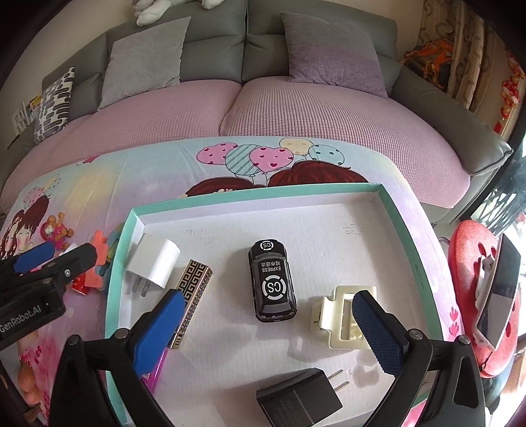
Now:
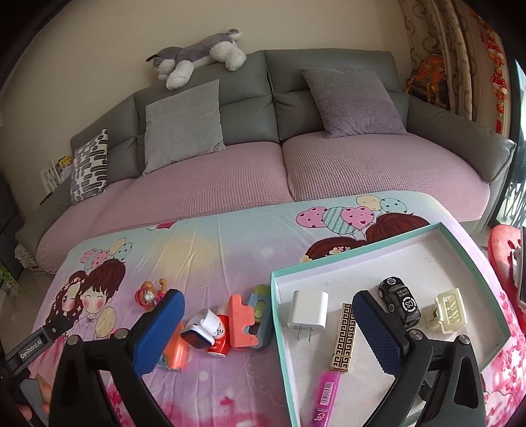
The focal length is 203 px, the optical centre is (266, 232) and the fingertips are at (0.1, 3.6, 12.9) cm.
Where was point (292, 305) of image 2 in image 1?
[135, 250]
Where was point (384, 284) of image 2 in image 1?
[254, 248]
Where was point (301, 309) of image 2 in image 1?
[139, 256]
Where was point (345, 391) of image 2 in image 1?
[173, 372]
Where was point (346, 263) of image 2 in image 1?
[224, 209]
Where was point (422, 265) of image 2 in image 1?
[336, 235]
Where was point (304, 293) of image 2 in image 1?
[150, 238]
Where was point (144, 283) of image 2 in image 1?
[48, 217]
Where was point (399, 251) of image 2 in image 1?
[306, 209]
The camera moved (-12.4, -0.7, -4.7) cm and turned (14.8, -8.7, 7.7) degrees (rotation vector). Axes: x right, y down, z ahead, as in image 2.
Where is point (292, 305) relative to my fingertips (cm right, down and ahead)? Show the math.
Match in image 1: (135, 250)
Lens distortion: too large to triangulate
Depth ≈ 21.7 cm
Right of the camera ≈ 2.9 cm
Down from the camera ≈ 8.4 cm
From the fingertips = (right, down, depth) - fingertips = (2.9, 8.4, 21.7) - (0.1, 3.6, 12.9) = (2.8, 4.8, 8.8) cm
If I closed now, would that point be between the fingertips? no
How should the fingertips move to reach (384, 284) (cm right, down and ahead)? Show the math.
Match in image 1: (254, 248)
Lens distortion: too large to triangulate
Depth ≈ 21.3 cm
Right of the camera ≈ 14.5 cm
Down from the camera ≈ 6.5 cm
From the fingertips = (right, down, depth) - fingertips = (14.5, 6.5, 21.3) - (0.1, 3.6, 12.9) = (14.4, 2.9, 8.4) cm
If I closed now, would that point be between the fingertips? no
